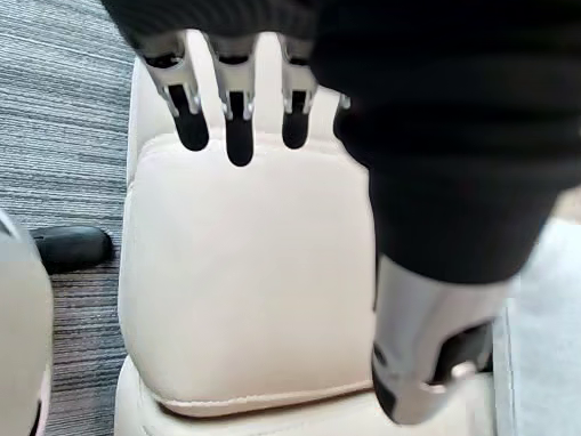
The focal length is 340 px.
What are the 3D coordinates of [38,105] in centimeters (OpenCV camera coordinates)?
(-40.4, -18.0, 53.1)

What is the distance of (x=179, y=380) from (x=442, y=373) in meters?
0.19

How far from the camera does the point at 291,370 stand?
0.22m

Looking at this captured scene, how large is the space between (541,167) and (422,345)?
3.9 cm

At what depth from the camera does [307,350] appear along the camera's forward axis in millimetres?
223

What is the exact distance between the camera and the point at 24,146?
517 millimetres

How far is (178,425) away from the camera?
0.22 metres

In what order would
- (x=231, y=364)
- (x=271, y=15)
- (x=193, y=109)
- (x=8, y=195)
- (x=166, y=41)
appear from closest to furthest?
1. (x=271, y=15)
2. (x=166, y=41)
3. (x=193, y=109)
4. (x=231, y=364)
5. (x=8, y=195)

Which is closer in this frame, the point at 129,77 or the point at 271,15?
the point at 271,15

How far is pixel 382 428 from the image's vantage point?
249 mm

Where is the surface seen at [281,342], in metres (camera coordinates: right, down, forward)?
(-0.006, 0.079, 0.217)

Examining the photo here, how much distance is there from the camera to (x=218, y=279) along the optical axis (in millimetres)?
216

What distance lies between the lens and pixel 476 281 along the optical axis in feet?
0.21

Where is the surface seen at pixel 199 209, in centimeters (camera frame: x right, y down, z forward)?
(-6.0, -0.6, 22.3)

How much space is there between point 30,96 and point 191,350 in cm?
54.7

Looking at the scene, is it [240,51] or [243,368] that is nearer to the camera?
[240,51]

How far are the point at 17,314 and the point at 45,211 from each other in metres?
0.37

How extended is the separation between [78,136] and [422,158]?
62.8cm

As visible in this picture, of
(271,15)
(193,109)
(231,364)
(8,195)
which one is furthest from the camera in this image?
(8,195)

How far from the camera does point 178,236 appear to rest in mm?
226

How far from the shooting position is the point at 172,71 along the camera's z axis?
10.9cm

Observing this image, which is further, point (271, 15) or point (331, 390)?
point (331, 390)

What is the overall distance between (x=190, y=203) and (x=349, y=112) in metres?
0.18
